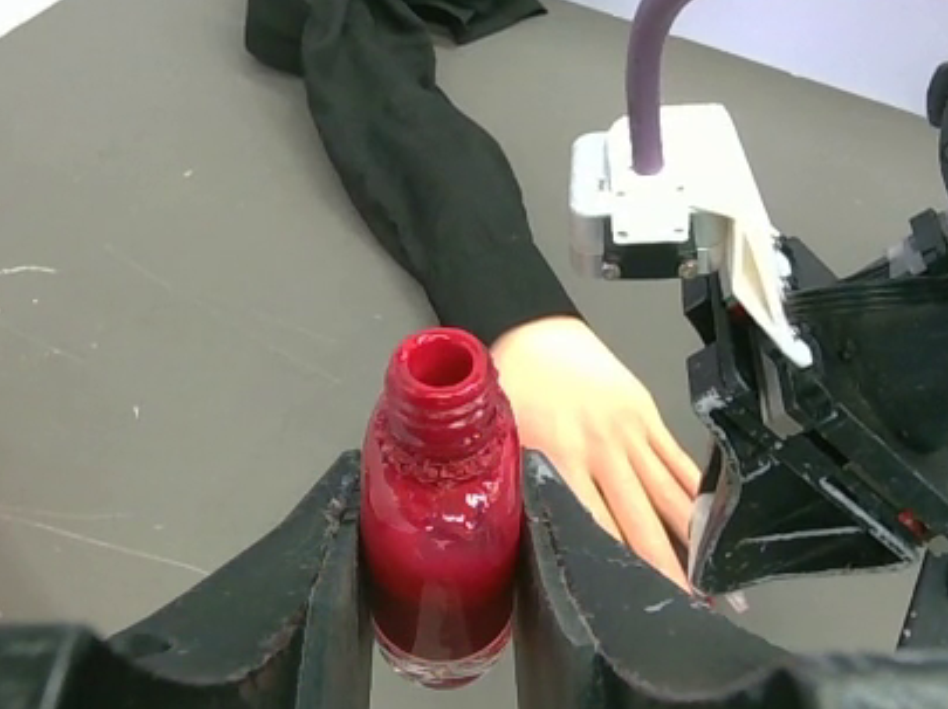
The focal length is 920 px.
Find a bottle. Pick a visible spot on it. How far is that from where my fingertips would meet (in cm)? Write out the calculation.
Where the fingertips would meet: at (443, 472), depth ≈ 14.9 cm
Bottle: at (443, 504), depth ≈ 10.2 cm
Forward = object depth - fingertip depth = 10.2 - 14.9 = -4.7 cm
Right of the fingertips ≈ 0.0 cm
Down from the fingertips ≈ -0.3 cm
Total distance = √(forward² + right² + down²) = √((-4.7)² + 0.0² + (-0.3)²) = 4.7 cm
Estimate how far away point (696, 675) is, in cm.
6.6
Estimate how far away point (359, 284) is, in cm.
53.4
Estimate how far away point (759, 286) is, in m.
0.239
